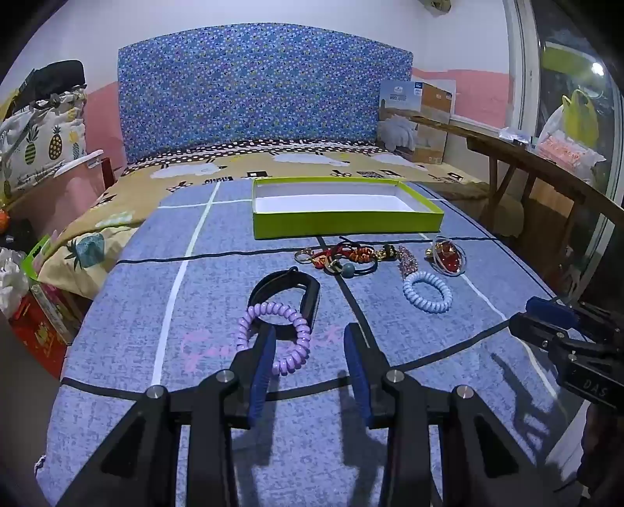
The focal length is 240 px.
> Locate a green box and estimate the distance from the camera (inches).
(343, 224), 11.5 in
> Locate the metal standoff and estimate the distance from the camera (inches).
I don't see any metal standoff in this image.
